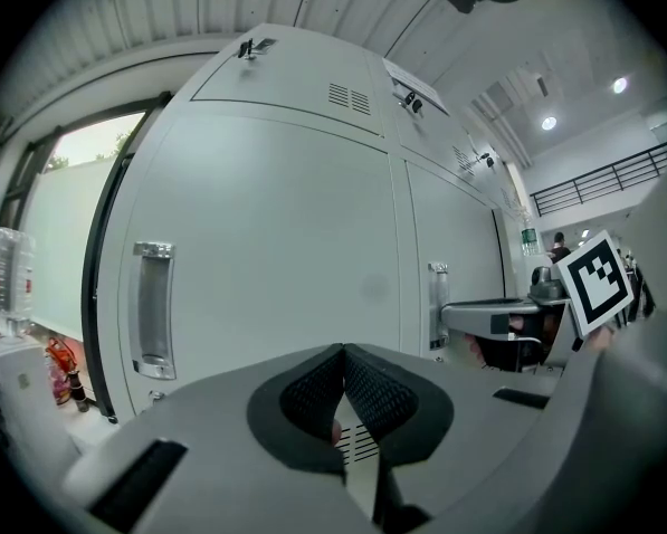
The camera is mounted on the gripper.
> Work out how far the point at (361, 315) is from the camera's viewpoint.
The point at (361, 315) sits 14.8 centimeters from the camera.
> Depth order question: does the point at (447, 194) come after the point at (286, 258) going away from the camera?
yes
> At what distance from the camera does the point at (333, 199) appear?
Relative to the camera, the point at (333, 199) sits at a depth of 15.2 centimeters.
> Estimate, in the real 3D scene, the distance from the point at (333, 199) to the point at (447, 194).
The direct distance between the point at (333, 199) and the point at (447, 194) works out to 20.2 centimeters.
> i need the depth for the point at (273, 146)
The scene depth at the point at (273, 146) is 13.7 centimeters.
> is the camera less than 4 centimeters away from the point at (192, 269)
no
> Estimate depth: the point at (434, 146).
The camera is separated from the point at (434, 146) by 23.7 centimeters.
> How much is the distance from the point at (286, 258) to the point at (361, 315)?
The point at (286, 258) and the point at (361, 315) are 8.2 centimeters apart.
